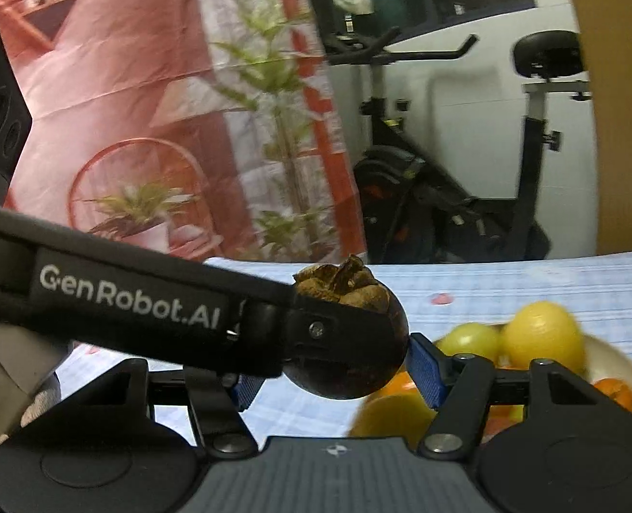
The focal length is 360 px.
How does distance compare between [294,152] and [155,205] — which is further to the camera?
[294,152]

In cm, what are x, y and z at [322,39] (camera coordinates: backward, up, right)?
(-108.8, 75.2, 1.5)

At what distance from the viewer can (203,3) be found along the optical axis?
0.831 metres

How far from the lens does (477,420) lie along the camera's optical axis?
6.2 cm

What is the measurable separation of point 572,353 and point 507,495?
0.189 meters

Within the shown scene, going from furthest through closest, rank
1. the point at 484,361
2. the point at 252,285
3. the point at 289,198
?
1. the point at 289,198
2. the point at 484,361
3. the point at 252,285

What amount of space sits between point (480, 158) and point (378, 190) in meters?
0.401

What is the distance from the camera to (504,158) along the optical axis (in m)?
1.096

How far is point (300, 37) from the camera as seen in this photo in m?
1.017

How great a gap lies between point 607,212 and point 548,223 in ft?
2.338

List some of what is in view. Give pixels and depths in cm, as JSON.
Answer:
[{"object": "fruit plate", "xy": [629, 367], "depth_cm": 16.2}]

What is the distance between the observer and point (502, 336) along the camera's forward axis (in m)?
0.220

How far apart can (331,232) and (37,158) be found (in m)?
0.947

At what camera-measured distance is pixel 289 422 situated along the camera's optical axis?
0.254 meters

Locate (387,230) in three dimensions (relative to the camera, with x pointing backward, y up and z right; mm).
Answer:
(-1293, 94, 258)

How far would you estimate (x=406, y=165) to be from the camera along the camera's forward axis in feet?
3.645

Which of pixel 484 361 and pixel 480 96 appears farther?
pixel 480 96

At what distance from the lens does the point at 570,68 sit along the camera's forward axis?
1.858ft
